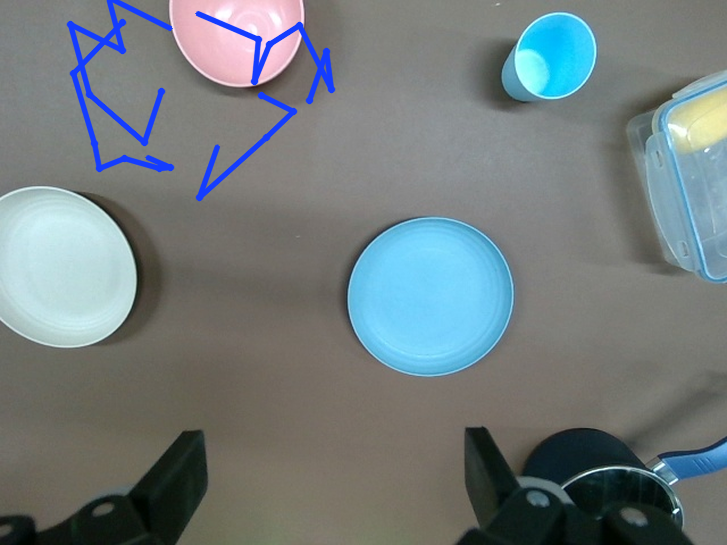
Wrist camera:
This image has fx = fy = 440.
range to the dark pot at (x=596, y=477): 52 cm.
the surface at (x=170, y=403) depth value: 59 cm.
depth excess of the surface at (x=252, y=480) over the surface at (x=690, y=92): 18 cm.
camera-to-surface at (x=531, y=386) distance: 58 cm.
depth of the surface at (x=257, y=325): 57 cm.
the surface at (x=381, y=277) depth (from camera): 55 cm.
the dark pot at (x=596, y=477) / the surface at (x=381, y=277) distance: 35 cm.
